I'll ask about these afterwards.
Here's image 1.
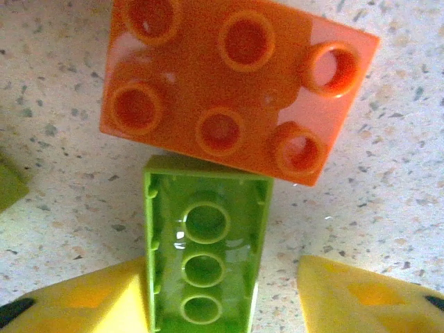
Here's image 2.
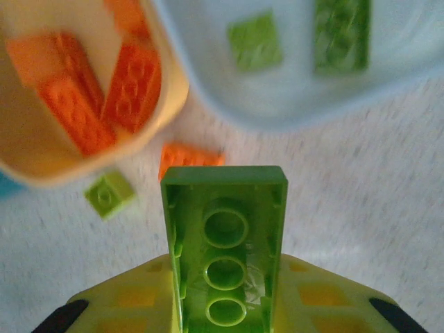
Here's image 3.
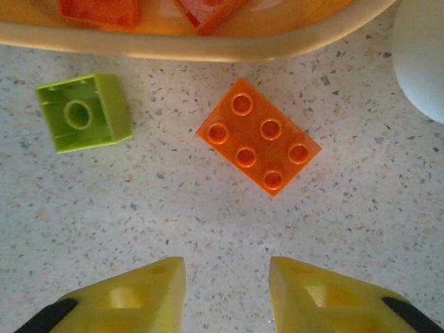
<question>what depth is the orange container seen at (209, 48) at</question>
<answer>The photo places the orange container seen at (209, 48) at a depth of 72 mm.</answer>
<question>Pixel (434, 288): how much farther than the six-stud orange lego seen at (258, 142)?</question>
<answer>The depth of pixel (434, 288) minus the depth of the six-stud orange lego seen at (258, 142) comes out to 34 mm.</answer>
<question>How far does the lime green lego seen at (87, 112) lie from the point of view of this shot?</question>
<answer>In this image, the depth of the lime green lego seen at (87, 112) is roughly 130 mm.</answer>
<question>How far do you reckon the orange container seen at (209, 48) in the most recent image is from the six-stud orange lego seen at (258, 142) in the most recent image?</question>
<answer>The Euclidean distance from the orange container seen at (209, 48) in the most recent image to the six-stud orange lego seen at (258, 142) in the most recent image measures 56 mm.</answer>
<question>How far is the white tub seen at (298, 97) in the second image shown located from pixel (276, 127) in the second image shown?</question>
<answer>distance from the white tub seen at (298, 97) in the second image shown to pixel (276, 127) in the second image shown is roughly 27 mm</answer>
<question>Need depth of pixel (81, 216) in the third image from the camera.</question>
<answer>Pixel (81, 216) in the third image is at a depth of 166 mm.</answer>
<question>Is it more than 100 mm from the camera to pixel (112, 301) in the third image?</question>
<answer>no</answer>
